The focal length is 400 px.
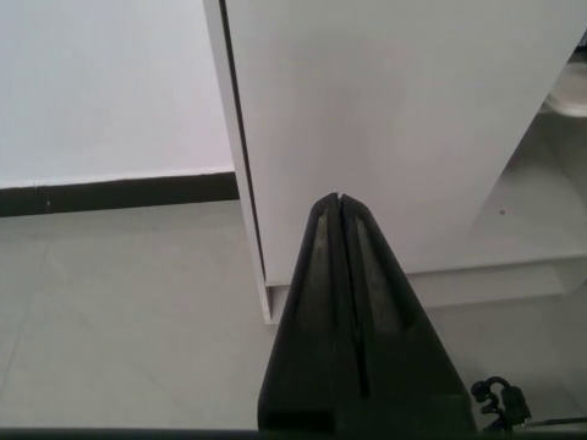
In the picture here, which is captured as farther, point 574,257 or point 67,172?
point 67,172

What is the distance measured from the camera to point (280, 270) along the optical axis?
1.528 ft

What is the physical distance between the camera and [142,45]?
500mm

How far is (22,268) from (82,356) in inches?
7.60

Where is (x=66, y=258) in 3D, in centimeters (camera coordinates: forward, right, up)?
(65.0, -36.7, -6.2)

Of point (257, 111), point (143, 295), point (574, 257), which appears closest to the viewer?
point (257, 111)

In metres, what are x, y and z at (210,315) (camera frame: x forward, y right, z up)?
(0.598, -0.124, -0.144)

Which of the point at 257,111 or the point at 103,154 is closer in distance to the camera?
the point at 257,111

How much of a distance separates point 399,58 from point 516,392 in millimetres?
487

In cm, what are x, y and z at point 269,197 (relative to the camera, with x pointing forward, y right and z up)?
(36.3, -2.2, 2.1)

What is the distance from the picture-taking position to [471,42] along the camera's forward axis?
264 mm

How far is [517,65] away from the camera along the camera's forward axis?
0.281 m

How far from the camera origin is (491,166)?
0.361 m

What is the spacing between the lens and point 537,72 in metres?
0.286

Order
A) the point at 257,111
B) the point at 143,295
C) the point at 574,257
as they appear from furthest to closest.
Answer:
1. the point at 143,295
2. the point at 574,257
3. the point at 257,111

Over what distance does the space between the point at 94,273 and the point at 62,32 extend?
1.141 ft

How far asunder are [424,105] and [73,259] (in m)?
0.594

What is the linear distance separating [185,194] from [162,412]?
0.342 metres

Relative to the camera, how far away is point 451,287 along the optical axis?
60.1 centimetres

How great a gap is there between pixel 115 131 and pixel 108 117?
2.4 centimetres

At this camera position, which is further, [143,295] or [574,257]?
[143,295]

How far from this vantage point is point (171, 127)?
1.951 ft

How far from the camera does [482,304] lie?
0.609 meters
